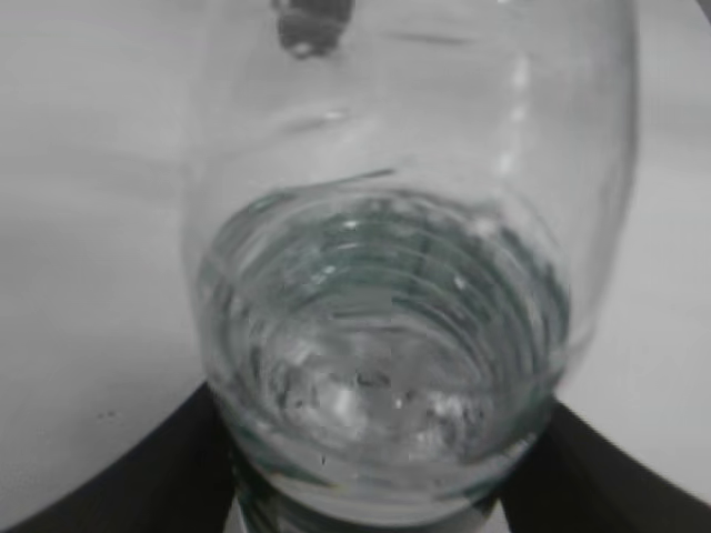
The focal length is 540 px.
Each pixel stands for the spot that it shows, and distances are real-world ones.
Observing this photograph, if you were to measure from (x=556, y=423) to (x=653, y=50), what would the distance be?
0.368 meters

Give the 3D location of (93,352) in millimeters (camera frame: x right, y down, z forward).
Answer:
(-88, 35, 186)

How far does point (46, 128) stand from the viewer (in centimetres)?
27.3

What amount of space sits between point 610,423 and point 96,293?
0.603 ft

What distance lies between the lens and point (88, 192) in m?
0.243

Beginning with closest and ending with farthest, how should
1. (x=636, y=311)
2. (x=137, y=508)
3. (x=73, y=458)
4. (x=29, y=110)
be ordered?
(x=137, y=508)
(x=73, y=458)
(x=636, y=311)
(x=29, y=110)

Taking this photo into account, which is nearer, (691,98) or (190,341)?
(190,341)

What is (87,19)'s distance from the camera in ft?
1.196

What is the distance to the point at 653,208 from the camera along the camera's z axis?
0.831ft

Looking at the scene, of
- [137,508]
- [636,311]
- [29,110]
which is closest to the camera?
[137,508]

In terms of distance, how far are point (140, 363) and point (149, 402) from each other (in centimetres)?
1.5

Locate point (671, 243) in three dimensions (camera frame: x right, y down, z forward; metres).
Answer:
(0.136, -0.002, 0.237)

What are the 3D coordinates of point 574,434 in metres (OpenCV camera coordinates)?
(0.035, 0.030, 0.088)

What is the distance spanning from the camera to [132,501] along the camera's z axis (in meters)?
0.073

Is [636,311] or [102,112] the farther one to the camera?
[102,112]

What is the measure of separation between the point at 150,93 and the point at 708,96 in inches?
12.96

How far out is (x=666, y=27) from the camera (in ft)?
1.322

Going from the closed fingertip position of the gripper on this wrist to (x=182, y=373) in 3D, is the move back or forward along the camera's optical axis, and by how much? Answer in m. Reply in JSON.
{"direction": "forward", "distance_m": 0.064}

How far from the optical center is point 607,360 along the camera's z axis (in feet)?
0.633

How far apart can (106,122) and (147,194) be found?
0.064m

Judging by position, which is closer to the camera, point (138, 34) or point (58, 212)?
point (58, 212)

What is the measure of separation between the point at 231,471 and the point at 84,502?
4.0 centimetres

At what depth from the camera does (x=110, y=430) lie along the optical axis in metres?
0.168

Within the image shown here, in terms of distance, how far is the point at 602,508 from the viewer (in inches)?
2.76

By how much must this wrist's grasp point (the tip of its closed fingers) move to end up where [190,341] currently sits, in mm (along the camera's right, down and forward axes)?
(-61, -3, 73)

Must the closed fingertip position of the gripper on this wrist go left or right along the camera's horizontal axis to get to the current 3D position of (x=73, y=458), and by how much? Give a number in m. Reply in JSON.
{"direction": "left", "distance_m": 0.085}

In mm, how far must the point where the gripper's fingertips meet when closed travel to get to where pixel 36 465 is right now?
105
